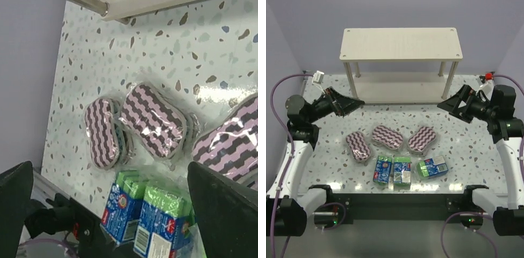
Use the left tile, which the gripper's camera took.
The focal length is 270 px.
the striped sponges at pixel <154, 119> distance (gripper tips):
12.6 inches.
